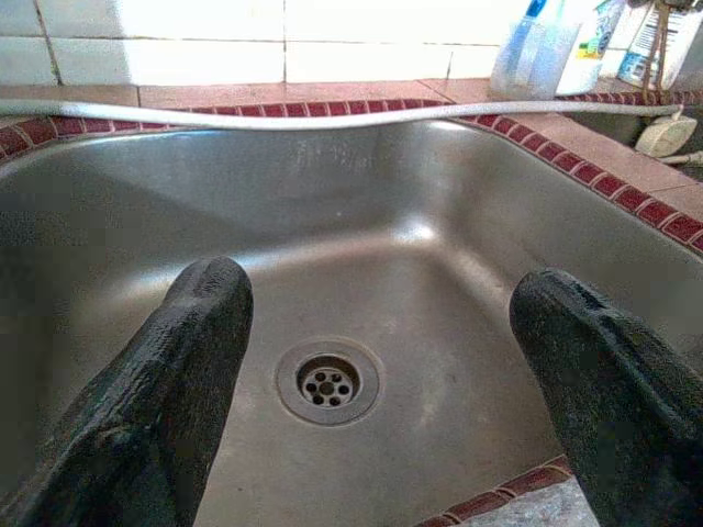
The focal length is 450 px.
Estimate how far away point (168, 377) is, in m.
0.06
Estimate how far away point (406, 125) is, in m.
0.40
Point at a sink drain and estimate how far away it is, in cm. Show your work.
Pixel: (327, 376)
Edges: (277, 380), (378, 380)
Span in the image = 378 - 277 = 101 px
Physical span ≈ 7.8 cm
Distance from the camera = focal length * physical span / span in the image = 450 * 7.8 / 101 = 34.8 cm
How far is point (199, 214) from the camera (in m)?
0.37
